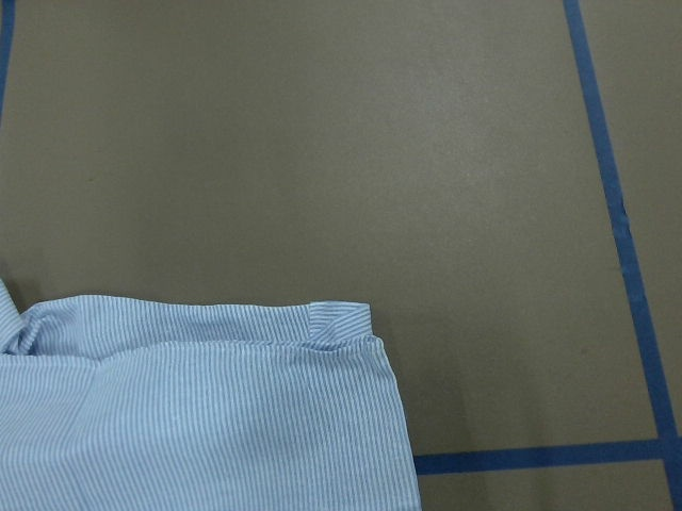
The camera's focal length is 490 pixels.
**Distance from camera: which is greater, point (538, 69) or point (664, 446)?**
point (538, 69)

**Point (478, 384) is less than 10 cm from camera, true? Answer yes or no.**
no

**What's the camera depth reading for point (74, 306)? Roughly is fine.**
29 cm

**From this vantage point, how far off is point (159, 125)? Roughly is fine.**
33 cm

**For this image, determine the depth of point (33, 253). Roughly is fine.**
31 cm

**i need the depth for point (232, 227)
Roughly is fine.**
30 cm

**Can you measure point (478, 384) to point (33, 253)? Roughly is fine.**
28 cm

